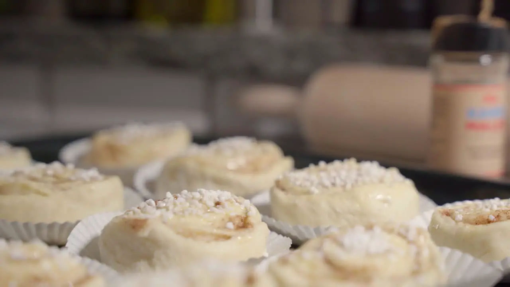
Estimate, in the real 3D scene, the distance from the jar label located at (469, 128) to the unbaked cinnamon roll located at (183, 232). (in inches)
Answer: About 9.2 inches
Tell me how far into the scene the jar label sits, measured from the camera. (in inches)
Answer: About 23.4 inches
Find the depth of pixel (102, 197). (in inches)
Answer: About 20.5 inches
